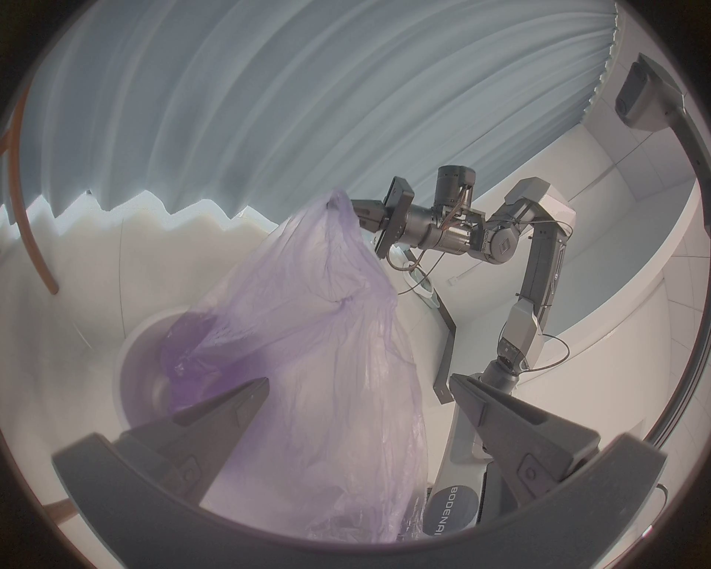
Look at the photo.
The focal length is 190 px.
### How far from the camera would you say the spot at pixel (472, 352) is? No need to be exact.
About 4 feet

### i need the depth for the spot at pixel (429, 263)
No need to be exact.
About 7 feet

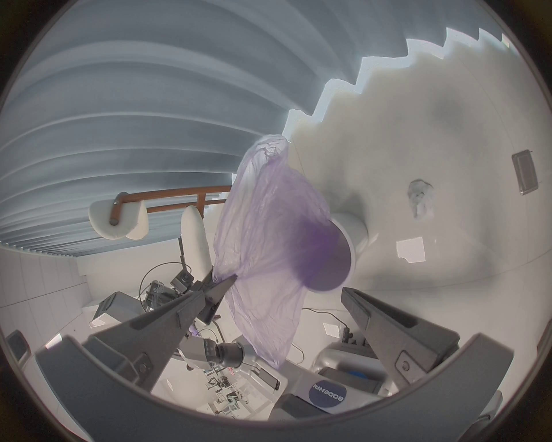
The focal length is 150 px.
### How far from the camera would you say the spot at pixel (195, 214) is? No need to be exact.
About 2 feet

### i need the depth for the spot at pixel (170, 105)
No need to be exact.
About 1 foot

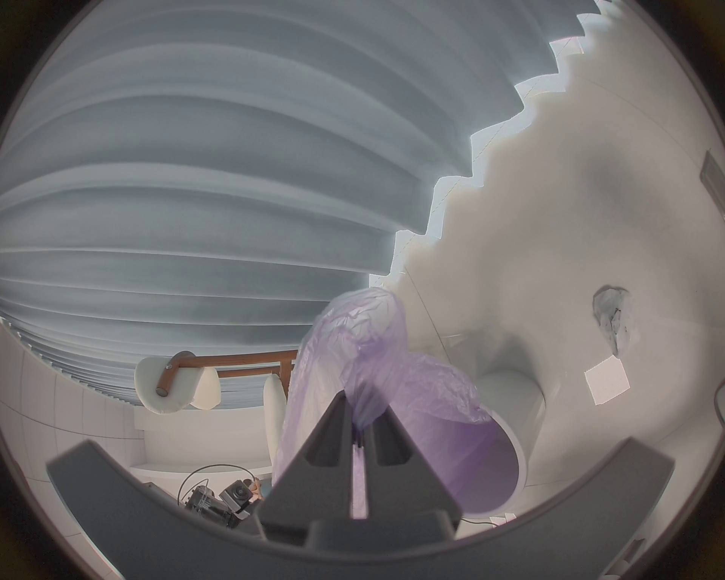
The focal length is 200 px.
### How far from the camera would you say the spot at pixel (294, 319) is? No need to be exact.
About 3 feet

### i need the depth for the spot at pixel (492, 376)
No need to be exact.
About 1 foot

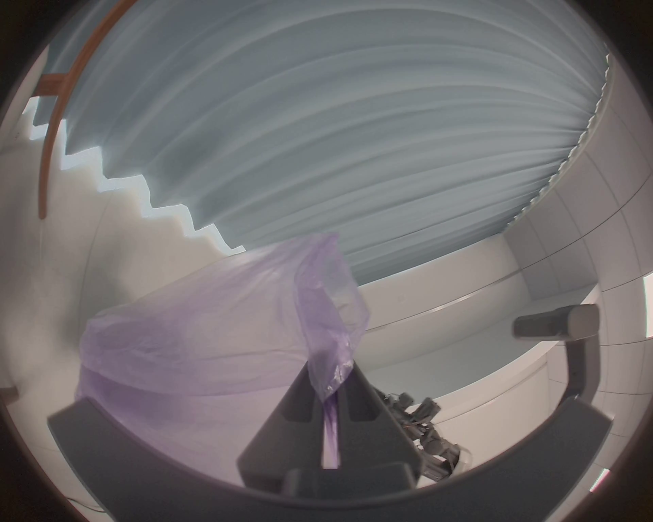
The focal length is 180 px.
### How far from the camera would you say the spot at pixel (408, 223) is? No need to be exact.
About 3 feet

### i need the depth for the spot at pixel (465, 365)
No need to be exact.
About 4 feet

